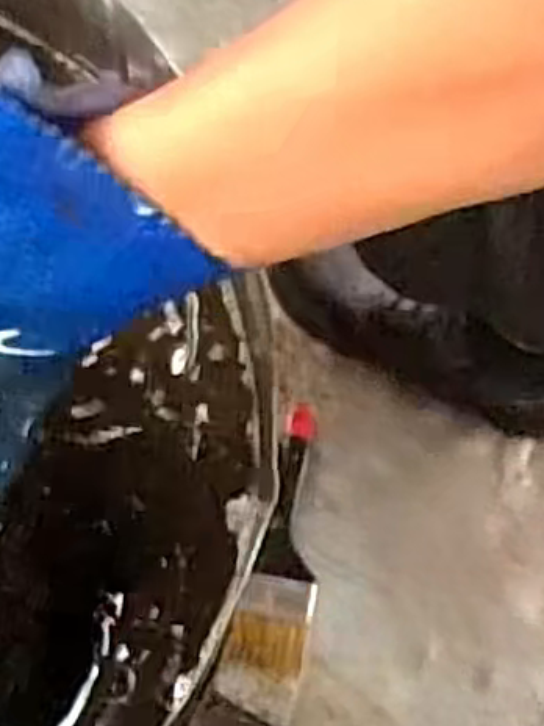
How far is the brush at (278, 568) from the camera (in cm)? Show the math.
Edge pixels: (309, 406), (238, 669)
Real span across the line of sight ≈ 20.4 cm
Span in pixels = √((309 − 238)² + (669 − 406)²) = 272 px
Focal length ≈ 1060 px
Depth = focal length × real span ÷ span in pixels = 1060 × 20.4 ÷ 272 = 79.5 cm
